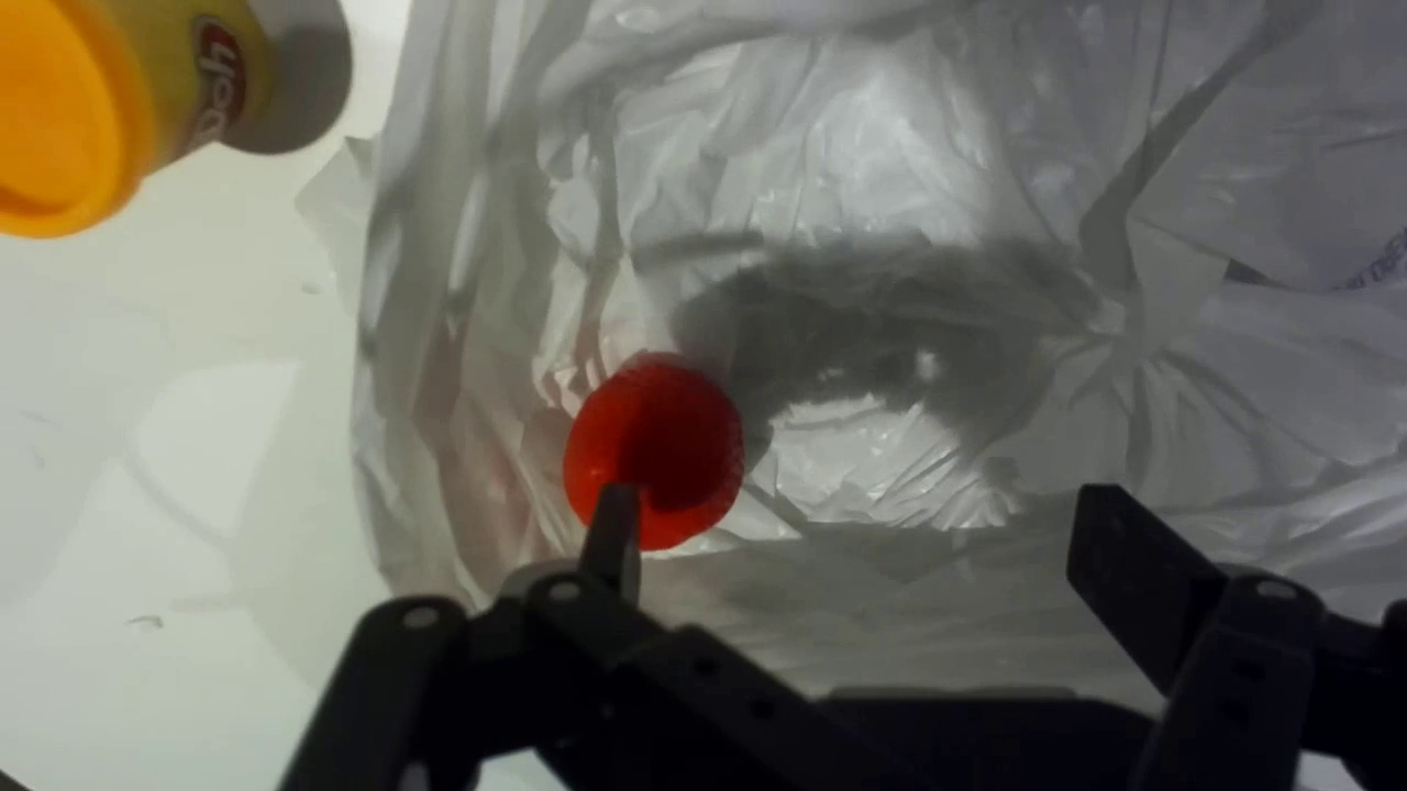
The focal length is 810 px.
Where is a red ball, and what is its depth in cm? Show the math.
Pixel: (665, 429)
Edges: (576, 417), (738, 486)
Size in the image = sqrt((738 - 576)**2 + (486 - 417)**2) = 176 px
Physical size ~ 4.1 cm
Depth = focal length * physical size / size in the image = 810 * 4.1 / 176 = 18.9 cm
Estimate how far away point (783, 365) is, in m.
0.198
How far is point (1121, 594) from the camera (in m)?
0.141
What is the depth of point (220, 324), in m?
0.219
